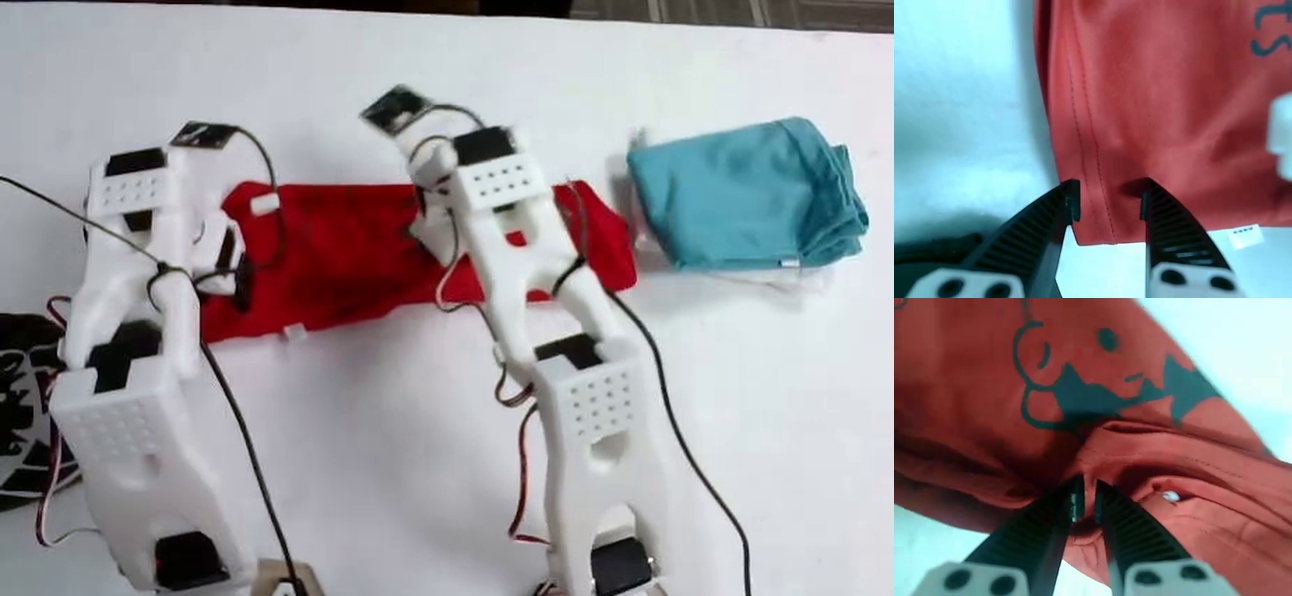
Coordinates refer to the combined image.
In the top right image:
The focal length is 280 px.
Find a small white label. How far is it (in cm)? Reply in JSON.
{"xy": [1245, 235], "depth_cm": 15.6}
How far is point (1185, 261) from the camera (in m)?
0.08
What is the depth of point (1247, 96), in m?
0.12
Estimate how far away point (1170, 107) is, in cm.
12.0
